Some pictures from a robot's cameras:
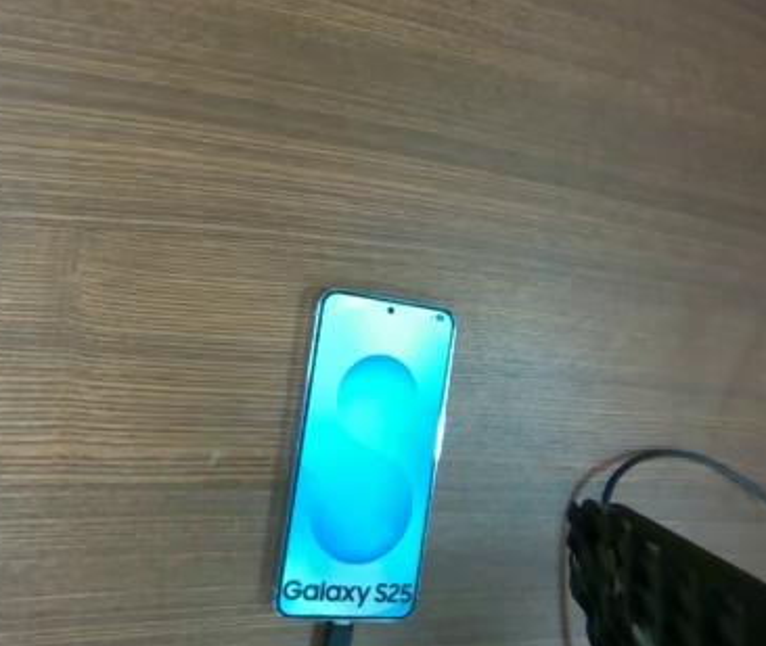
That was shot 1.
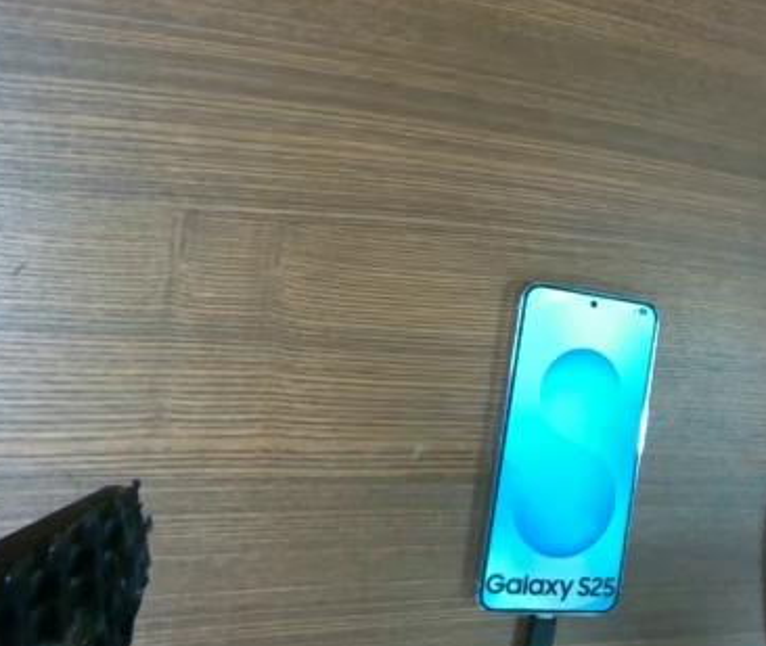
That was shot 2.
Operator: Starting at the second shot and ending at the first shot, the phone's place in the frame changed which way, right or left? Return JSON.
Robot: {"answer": "left"}
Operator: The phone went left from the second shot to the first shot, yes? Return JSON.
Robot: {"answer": "yes"}
